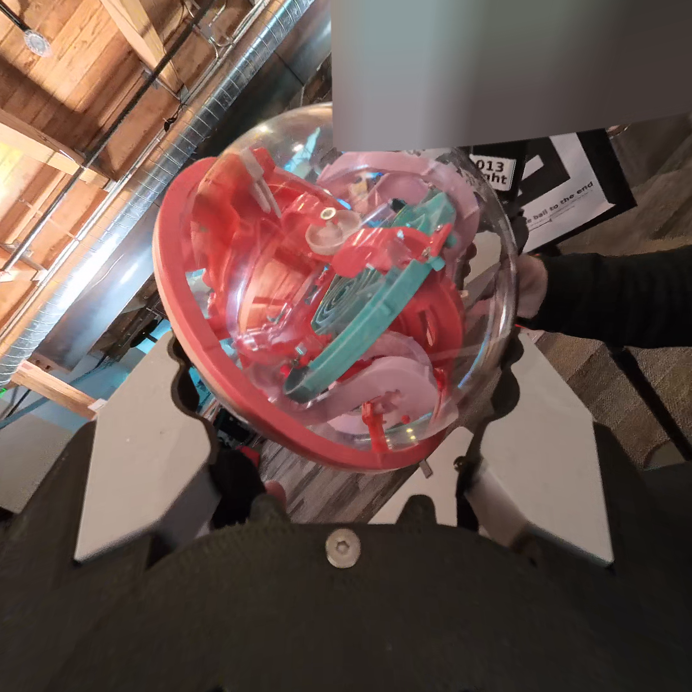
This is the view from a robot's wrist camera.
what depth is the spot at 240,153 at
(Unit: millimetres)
105 millimetres
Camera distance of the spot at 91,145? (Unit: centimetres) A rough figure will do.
306 centimetres
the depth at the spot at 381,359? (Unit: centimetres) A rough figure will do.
10 centimetres
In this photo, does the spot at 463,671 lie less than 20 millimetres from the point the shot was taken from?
nope
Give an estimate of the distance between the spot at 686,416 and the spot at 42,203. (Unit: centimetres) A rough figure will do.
506 centimetres
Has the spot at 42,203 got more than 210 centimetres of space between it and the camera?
yep
